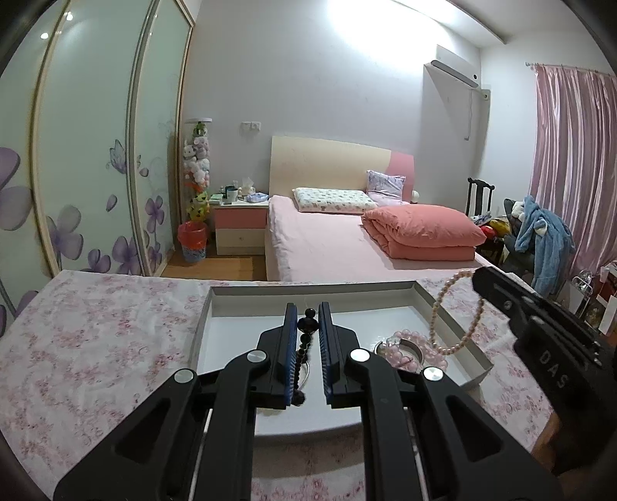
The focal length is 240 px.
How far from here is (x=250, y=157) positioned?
2022 mm

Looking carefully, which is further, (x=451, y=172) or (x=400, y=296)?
(x=451, y=172)

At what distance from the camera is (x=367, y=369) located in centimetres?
7.0

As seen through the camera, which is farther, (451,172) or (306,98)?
(451,172)

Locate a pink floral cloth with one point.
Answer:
(96, 347)

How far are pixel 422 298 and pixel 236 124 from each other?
83.39 inches

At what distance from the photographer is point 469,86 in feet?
6.552

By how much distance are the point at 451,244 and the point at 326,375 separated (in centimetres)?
141.2

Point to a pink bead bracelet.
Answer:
(410, 340)

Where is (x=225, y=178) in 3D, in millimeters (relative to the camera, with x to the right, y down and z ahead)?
(-760, -667, 2052)

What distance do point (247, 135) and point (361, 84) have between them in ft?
4.048

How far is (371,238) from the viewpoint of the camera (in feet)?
4.876

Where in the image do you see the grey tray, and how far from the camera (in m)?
(309,287), 0.337 m

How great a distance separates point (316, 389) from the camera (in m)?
0.217

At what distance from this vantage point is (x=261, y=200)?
195.5 cm

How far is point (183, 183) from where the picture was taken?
6.170ft

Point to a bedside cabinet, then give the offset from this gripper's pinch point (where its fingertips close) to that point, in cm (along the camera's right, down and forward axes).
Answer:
(241, 227), offset (-55.2, -22.5, 179.3)

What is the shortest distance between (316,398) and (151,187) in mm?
1768

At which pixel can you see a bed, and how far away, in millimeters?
(327,246), 1314 millimeters

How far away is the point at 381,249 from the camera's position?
133.8 cm

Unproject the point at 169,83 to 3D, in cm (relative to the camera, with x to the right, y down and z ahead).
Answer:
(-111.4, -134.4, 131.2)
